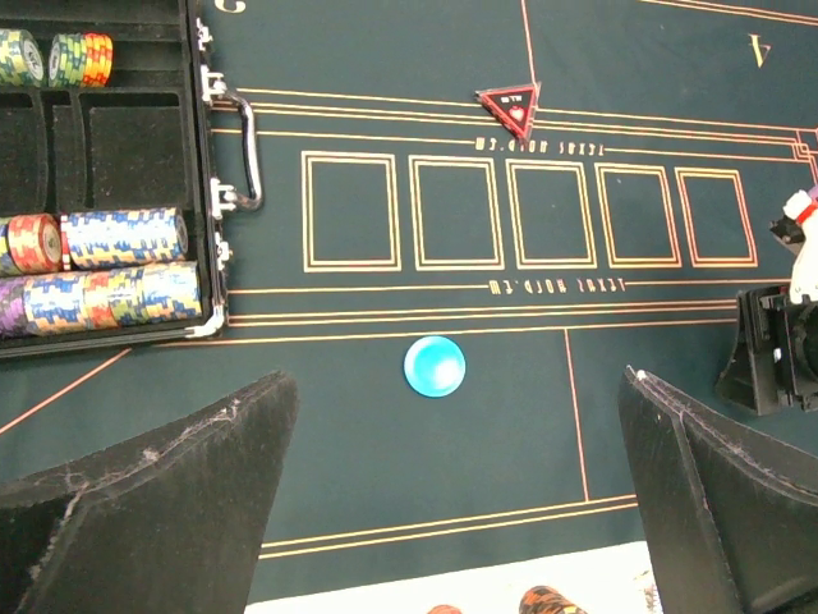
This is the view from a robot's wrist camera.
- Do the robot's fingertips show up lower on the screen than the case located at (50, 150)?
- Yes.
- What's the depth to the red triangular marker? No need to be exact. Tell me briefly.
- 532 mm, roughly.
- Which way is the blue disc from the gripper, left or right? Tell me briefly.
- Looks like left.
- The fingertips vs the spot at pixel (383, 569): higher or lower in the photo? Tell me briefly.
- The fingertips are higher in the photo.
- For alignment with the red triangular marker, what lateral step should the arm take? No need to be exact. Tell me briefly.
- Approximately 33 mm right.
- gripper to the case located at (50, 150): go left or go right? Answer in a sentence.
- Pretty sure it's left.
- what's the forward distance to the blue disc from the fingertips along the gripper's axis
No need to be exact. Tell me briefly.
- 181 mm in the pointing direction.
